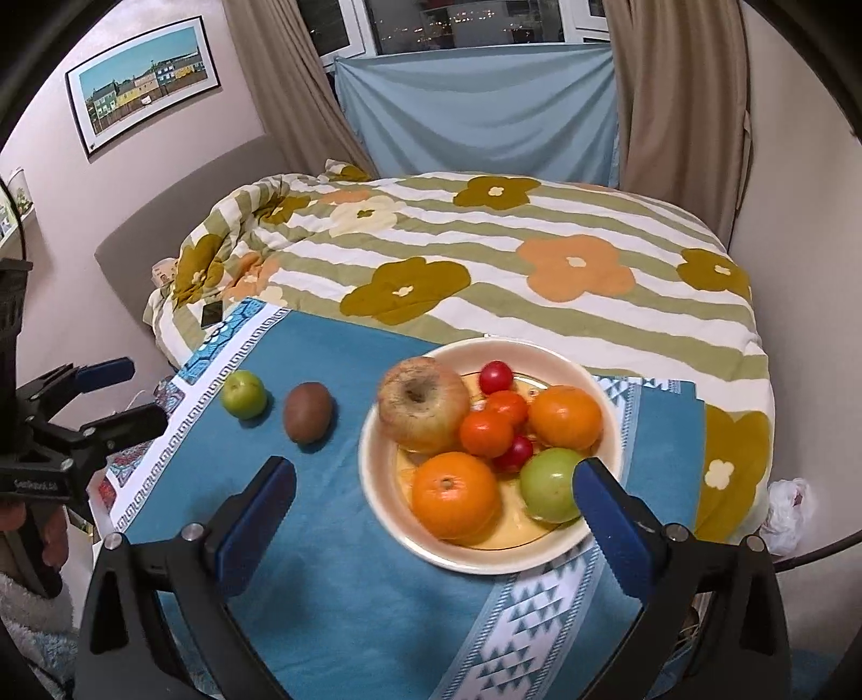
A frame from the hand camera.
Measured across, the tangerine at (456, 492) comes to 58mm.
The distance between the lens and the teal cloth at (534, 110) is 1010mm.
